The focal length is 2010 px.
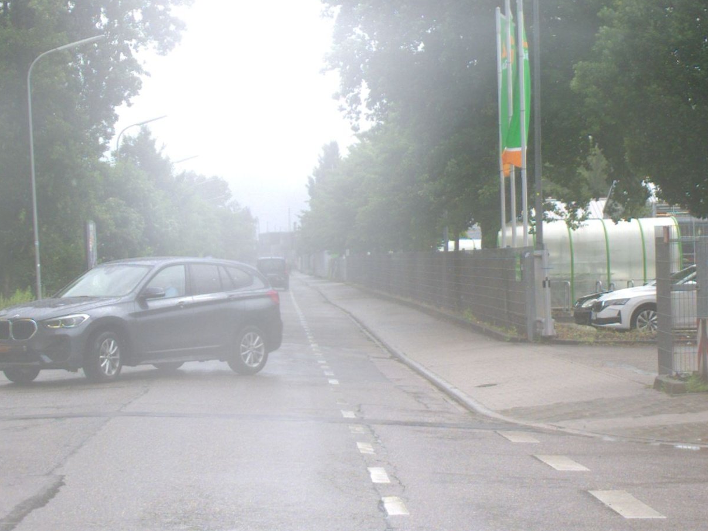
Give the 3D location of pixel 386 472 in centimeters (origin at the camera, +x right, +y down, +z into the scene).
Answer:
(22, 142, 1383)

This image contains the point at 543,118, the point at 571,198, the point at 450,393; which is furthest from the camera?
the point at 571,198

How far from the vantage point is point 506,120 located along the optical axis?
48.2 meters

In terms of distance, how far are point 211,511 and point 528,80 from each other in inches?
1253

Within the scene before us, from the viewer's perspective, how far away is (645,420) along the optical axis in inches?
740

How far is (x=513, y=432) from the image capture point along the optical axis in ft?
56.8

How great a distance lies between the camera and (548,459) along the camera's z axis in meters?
14.8

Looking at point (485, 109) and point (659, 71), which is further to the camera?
point (485, 109)

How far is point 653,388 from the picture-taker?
2136 centimetres

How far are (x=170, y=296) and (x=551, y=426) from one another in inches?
356

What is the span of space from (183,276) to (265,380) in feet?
11.6

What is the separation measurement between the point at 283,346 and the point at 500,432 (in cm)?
1044

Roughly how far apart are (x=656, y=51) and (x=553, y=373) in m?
12.6

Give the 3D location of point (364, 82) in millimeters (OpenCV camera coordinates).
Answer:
(245, -4403, 48643)

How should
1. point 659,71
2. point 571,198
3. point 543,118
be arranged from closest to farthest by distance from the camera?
point 659,71 → point 543,118 → point 571,198

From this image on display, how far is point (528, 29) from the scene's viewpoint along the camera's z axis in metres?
43.8

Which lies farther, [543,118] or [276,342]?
[543,118]

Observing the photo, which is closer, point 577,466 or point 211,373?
point 577,466

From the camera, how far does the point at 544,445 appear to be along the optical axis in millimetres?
16083

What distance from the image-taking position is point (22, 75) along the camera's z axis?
79751 millimetres

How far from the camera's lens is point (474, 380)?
2478 centimetres

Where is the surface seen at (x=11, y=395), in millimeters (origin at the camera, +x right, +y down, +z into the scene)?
(-3547, 1343, 20762)

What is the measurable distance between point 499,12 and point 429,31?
3606mm
